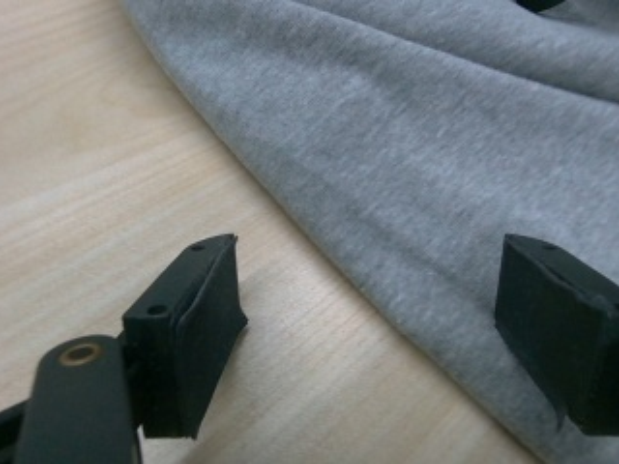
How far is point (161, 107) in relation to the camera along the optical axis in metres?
0.14

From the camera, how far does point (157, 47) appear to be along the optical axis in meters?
0.13

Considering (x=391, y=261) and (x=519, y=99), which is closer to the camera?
(x=391, y=261)

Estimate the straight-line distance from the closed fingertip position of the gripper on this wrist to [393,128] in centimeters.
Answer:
3.5

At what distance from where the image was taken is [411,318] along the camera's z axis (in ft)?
0.30

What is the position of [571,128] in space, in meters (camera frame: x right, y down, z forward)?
(0.078, -0.031, 0.120)

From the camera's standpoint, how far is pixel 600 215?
0.10 meters

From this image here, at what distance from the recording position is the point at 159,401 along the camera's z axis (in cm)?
6.5

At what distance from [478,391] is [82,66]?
160 millimetres

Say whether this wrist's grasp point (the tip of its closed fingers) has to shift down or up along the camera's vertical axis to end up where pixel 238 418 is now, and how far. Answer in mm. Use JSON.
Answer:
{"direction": "down", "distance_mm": 36}

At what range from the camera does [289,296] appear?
11.1 cm

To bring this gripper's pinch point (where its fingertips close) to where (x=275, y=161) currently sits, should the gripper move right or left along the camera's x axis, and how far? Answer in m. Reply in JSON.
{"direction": "left", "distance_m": 0.026}

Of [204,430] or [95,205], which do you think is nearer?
[204,430]

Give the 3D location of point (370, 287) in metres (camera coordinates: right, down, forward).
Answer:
(0.014, 0.013, 0.095)

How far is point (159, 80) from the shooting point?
0.15 m

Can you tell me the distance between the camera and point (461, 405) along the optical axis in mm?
93

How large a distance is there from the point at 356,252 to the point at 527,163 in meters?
0.06

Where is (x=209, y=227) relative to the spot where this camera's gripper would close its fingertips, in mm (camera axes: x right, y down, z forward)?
(-45, -8, 9)

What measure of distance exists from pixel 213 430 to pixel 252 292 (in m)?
0.03

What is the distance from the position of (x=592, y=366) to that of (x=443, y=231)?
4.4 cm

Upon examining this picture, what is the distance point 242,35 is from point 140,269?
0.07 metres

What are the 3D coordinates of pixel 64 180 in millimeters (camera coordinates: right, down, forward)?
(-71, -15, 126)

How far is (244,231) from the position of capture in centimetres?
12.0
